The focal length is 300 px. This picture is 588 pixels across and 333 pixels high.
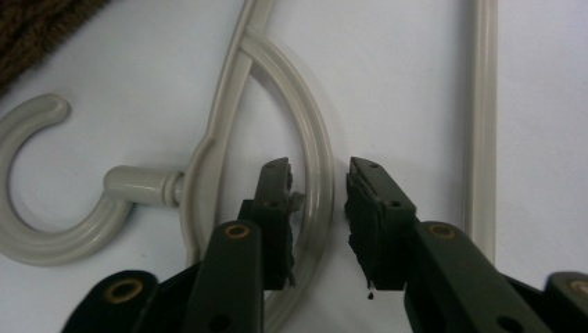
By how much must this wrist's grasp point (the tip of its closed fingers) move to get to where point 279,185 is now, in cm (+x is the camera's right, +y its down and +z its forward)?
(-1.3, -0.3, -3.0)

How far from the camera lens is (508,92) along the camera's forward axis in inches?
4.38

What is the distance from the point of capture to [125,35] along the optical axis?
120 mm

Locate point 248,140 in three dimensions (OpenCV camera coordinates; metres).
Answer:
(-0.016, -0.010, 0.113)

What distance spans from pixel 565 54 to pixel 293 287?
0.433 ft

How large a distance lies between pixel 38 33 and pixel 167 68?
1.74 inches

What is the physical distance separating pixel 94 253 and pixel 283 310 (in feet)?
0.236

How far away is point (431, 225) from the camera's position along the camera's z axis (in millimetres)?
68

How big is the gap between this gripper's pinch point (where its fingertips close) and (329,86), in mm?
39

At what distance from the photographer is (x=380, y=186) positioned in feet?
0.252

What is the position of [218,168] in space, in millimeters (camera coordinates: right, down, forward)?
(-27, 0, 109)

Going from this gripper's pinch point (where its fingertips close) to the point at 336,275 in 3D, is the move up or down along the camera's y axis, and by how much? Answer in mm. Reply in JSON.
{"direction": "down", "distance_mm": 30}

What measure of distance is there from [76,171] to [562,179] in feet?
0.586

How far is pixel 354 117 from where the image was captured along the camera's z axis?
0.112 m

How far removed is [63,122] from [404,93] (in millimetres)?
132

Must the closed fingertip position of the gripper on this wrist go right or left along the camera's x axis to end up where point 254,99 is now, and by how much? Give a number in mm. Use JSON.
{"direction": "left", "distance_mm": 24}

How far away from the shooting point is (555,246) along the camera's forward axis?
10.3 centimetres

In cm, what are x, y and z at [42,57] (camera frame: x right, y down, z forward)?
(-9.8, -4.3, 11.6)

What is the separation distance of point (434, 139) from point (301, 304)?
0.250ft

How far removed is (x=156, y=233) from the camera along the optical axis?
110 millimetres

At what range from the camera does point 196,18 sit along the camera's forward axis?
0.120 m

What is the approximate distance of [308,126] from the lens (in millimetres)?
109
